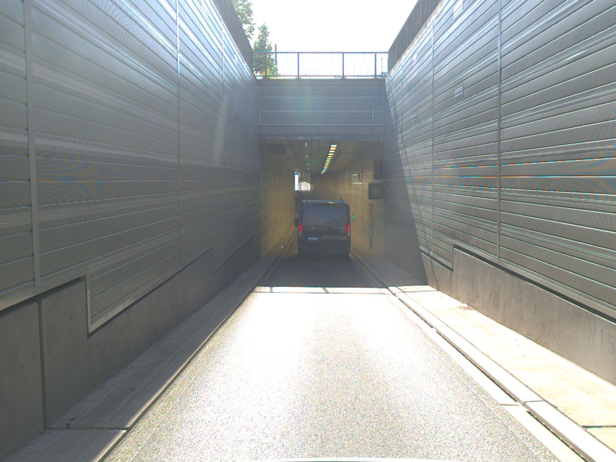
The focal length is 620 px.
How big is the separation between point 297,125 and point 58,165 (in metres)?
19.7

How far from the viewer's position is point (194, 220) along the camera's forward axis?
10.4 meters

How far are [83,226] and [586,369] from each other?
512 cm

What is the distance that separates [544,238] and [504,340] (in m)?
1.36

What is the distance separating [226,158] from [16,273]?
10.5 m

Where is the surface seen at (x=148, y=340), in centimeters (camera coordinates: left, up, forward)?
(188, -124, 741)

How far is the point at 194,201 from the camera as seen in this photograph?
1041 centimetres

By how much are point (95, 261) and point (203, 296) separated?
5.73 meters

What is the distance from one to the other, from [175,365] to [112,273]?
114cm

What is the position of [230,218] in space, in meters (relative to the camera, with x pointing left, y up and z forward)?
(1.86, 0.29, 14.92)

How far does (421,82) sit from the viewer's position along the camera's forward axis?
16.0 metres

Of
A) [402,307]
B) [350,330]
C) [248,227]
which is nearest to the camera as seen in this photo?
[350,330]

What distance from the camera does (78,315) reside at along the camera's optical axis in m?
5.20

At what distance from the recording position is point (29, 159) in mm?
4346

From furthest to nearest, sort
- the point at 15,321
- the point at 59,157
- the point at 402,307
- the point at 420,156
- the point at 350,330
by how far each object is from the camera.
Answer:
the point at 420,156 > the point at 402,307 > the point at 350,330 > the point at 59,157 > the point at 15,321

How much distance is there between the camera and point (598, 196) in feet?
20.5

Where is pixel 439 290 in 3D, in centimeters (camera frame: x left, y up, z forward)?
(-288, -125, 1362)

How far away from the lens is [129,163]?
6763 millimetres

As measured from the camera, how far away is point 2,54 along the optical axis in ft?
13.1

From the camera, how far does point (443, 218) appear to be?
13.6m

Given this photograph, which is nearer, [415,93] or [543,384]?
[543,384]

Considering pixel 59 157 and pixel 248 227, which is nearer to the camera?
pixel 59 157

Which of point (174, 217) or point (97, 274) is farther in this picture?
point (174, 217)
